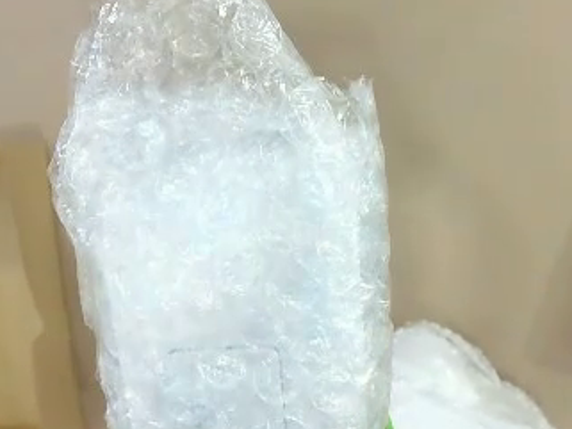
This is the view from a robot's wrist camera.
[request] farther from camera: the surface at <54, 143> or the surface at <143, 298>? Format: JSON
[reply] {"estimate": "surface at <54, 143>"}
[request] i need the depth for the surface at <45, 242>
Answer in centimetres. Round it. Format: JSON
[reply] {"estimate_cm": 44}
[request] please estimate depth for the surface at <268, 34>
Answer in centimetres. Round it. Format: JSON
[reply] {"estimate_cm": 11}
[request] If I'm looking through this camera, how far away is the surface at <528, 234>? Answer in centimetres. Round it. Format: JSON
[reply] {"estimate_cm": 47}
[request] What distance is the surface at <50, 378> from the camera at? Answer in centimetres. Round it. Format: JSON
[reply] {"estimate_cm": 42}
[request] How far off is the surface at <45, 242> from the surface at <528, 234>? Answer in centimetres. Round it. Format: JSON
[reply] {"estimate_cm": 36}
